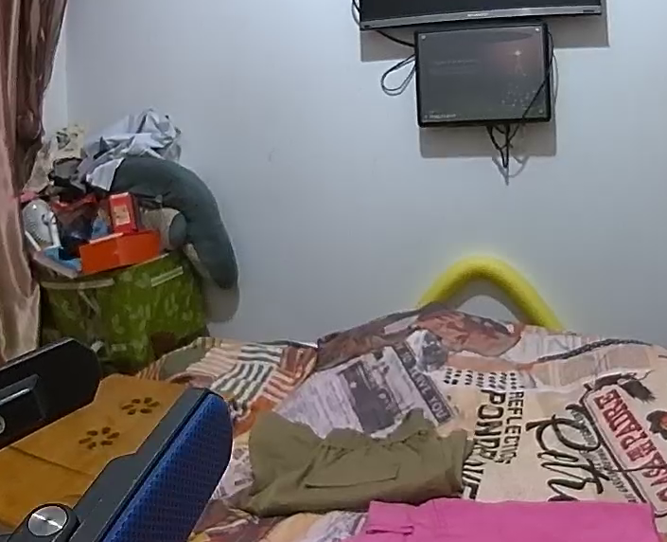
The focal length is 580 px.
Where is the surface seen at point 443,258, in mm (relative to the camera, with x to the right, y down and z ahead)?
(341, -40, 1796)

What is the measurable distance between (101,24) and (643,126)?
6.726ft

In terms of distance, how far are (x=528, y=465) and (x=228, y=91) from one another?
1.65m

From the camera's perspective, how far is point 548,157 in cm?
160.2

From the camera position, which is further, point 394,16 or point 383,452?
point 394,16

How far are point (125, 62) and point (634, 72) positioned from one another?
5.980ft

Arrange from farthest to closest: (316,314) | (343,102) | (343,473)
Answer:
(316,314) → (343,102) → (343,473)

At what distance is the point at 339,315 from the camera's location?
1.97 m

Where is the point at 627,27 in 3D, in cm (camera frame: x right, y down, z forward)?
(82.1, -71.0, 141.8)

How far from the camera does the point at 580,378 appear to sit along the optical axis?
2.736 feet

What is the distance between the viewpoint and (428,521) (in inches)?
22.11

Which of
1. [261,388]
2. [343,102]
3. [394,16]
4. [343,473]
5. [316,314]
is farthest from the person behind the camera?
[316,314]

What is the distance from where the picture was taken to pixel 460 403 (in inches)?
33.97

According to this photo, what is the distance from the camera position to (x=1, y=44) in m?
1.81

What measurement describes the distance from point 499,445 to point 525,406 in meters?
0.09

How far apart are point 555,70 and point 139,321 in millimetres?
1468

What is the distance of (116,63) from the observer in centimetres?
210.0

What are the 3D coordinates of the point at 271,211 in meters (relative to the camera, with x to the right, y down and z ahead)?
(-0.215, -0.197, 1.973)

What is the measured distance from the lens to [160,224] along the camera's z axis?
6.204 feet

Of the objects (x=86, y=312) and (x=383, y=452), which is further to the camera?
(x=86, y=312)

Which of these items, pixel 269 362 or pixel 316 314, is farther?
pixel 316 314

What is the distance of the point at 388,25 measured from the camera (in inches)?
63.97

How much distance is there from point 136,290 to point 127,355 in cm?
20.6
